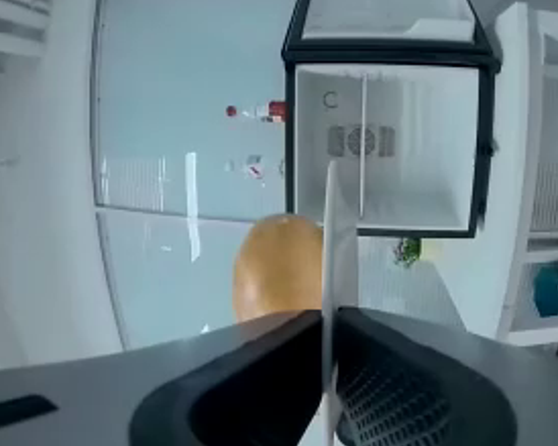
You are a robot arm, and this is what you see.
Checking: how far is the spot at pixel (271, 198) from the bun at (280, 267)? 1.15m
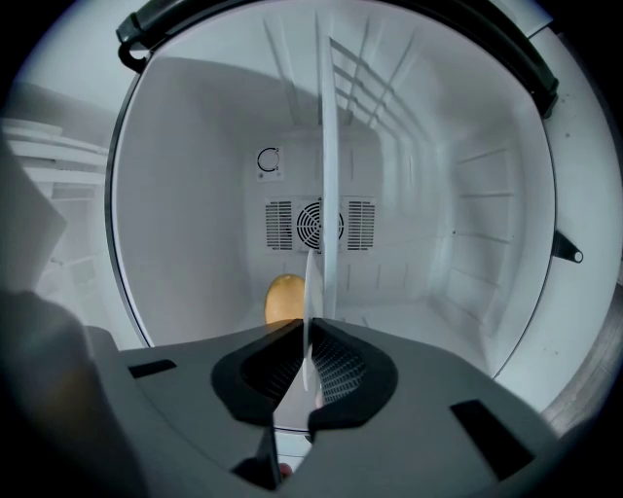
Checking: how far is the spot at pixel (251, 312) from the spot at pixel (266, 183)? 0.24m
